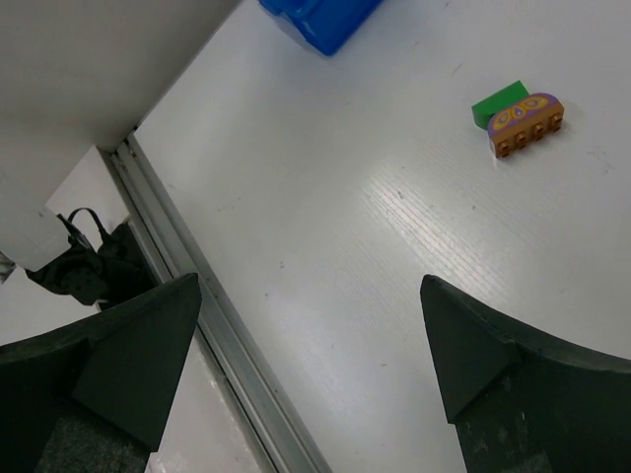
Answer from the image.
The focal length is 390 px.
[request] Which way should the gripper move sideways to bump into the small green plastic block located at (509, 96), left or right, from the camera's view?
A) right
B) left
[reply] A
[request] Which way should the camera pan to bring the small green plastic block located at (509, 96) to the centre of the view, right or left?
A) left
B) right
[reply] B
